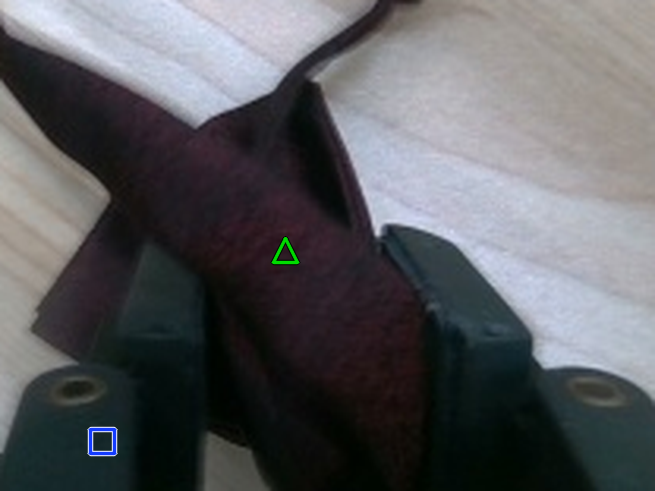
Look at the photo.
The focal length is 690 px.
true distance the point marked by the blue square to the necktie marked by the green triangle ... 3.5 centimetres.
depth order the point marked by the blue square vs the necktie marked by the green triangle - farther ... The necktie marked by the green triangle.
